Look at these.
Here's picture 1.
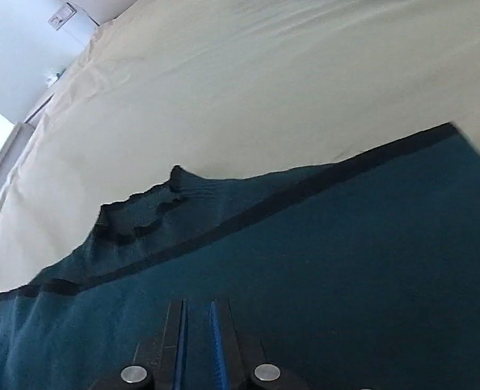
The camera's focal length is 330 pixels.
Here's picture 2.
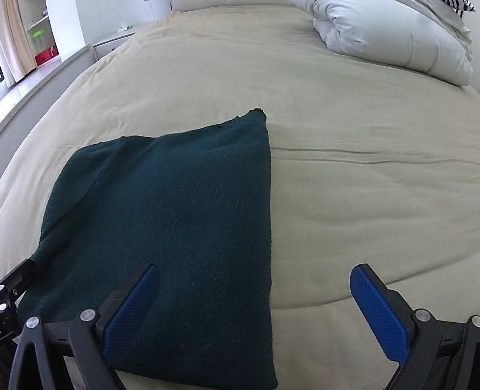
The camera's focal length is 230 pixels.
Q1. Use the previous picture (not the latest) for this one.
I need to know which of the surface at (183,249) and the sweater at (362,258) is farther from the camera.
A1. surface at (183,249)

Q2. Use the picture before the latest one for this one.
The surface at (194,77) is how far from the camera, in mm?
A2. 378

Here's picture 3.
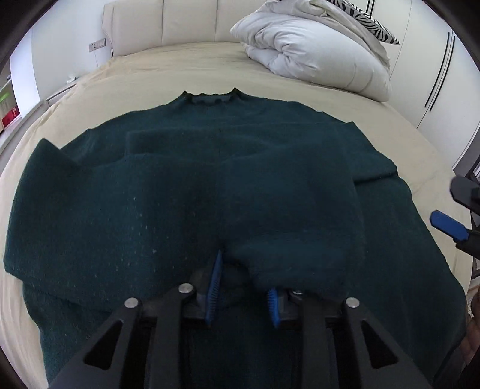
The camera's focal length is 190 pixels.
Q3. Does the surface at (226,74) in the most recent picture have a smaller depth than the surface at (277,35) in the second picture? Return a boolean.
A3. True

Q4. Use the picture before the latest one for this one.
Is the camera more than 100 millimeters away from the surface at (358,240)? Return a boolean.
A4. True

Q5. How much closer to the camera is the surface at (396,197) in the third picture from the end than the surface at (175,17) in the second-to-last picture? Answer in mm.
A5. 998

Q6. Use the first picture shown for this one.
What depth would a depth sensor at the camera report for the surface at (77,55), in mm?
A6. 1704

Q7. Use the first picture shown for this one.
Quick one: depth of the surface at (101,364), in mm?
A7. 171

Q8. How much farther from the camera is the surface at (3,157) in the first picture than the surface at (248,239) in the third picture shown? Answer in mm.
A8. 1276

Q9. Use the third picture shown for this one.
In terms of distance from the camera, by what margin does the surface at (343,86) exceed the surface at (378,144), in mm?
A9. 167

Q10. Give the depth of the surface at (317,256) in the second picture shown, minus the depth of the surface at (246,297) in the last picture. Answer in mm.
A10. 89

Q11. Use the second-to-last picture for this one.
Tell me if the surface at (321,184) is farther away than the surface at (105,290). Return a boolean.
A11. True

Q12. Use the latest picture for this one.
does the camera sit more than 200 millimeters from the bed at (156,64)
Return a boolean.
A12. True

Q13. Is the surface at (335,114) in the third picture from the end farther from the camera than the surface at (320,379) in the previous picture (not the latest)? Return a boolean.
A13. True

